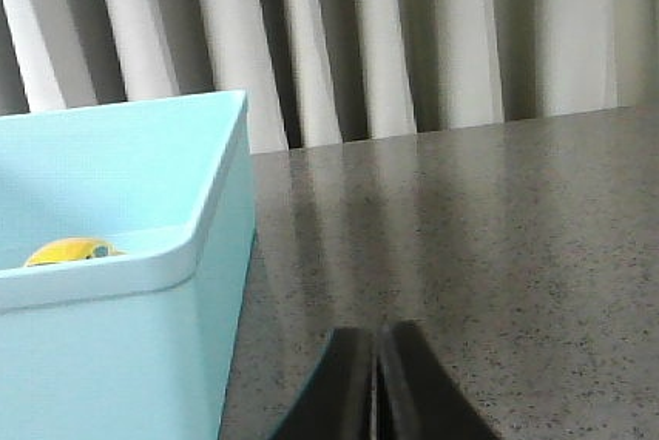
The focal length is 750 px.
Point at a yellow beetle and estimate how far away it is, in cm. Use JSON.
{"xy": [68, 249], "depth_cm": 45.1}
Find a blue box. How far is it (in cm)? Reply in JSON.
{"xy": [74, 375], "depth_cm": 27.9}
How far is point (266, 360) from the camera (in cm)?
38.9
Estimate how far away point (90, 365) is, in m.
0.278
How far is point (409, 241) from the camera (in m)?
0.517
